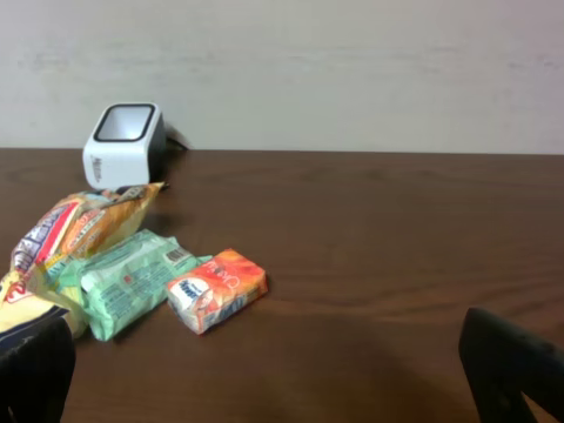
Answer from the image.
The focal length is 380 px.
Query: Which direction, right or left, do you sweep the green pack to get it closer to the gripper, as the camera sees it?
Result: Right
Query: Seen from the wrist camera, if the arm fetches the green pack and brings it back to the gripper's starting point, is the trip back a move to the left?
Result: No
